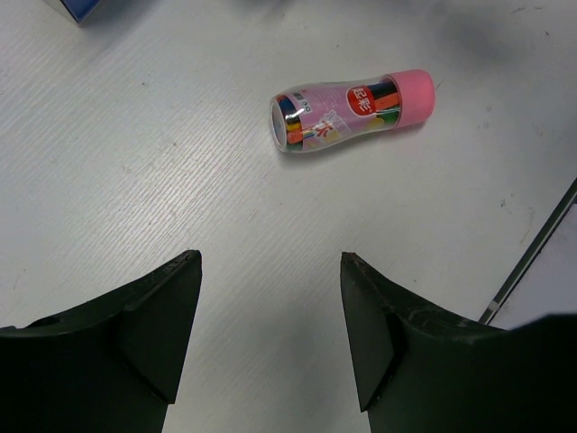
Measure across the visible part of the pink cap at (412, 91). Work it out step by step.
Real span: about 4.0 cm
Edges: (410, 70), (417, 122)
Span in the image = sqrt((417 - 410)^2 + (122 - 70)^2) = 52 px
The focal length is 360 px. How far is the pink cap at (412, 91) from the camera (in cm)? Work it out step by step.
Depth = focal length * real span / span in the image = 360 * 4.0 / 52 = 27.7 cm
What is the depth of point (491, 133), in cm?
31.9
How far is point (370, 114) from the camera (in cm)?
26.2
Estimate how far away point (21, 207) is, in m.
0.260
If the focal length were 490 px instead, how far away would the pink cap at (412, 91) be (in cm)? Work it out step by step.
Depth = focal length * real span / span in the image = 490 * 4.0 / 52 = 37.7 cm
